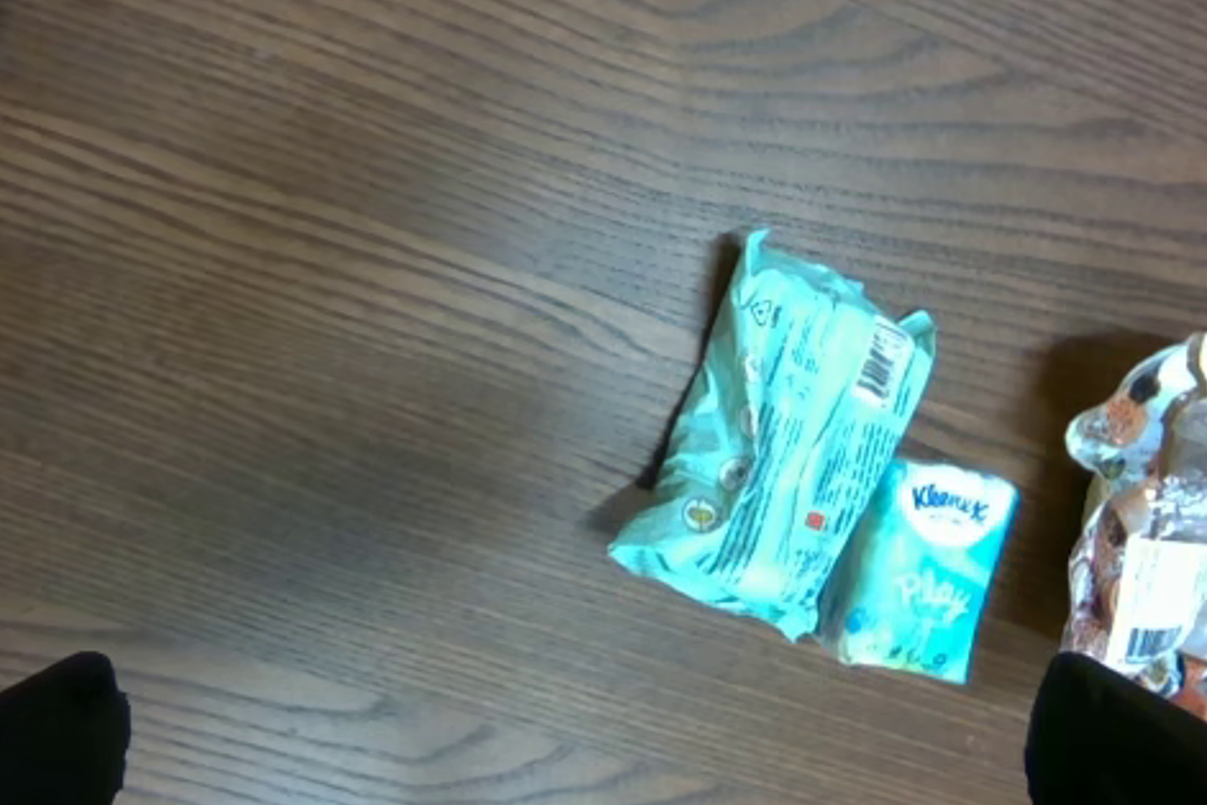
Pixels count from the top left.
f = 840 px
Q: How far does the camera sit from the teal packet at (803, 396)? A rough figure will do.
A: About 11 inches from the camera.
Q: Is the teal packet at (803, 396)'s width under 5 inches?
A: yes
Q: real length of the teal packet at (803, 396)? A rough figure will do.
A: Approximately 5 inches.
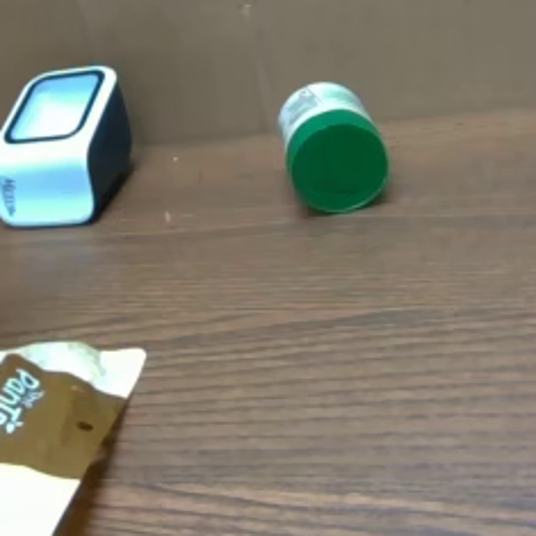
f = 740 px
Q: How far does the camera sit from the green lid? A rough figure will do.
A: About 19 inches from the camera.
Q: Is the green lid's width under 5 inches?
A: yes
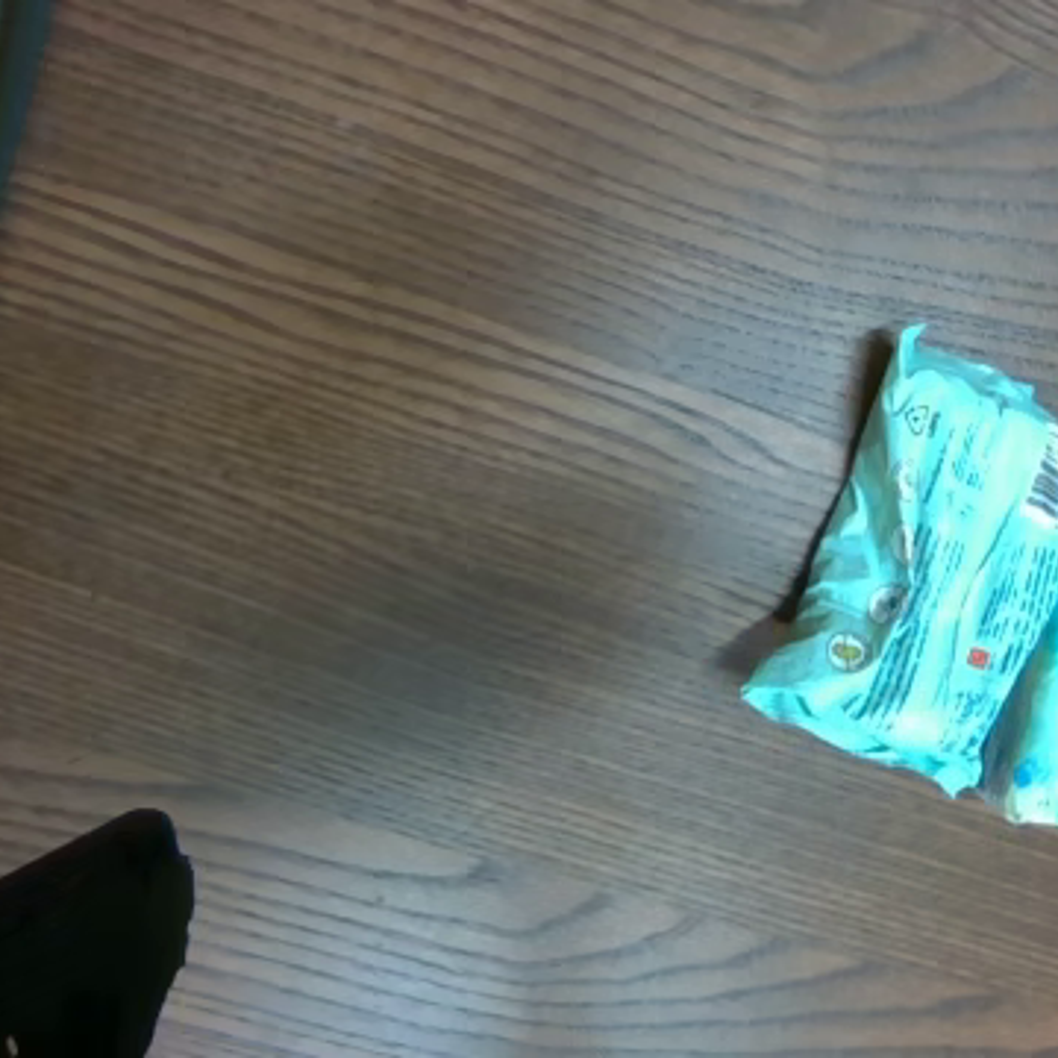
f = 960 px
Q: How far does the camera sit from the teal packet at (965, 512)? A rough figure will do.
A: About 11 inches from the camera.
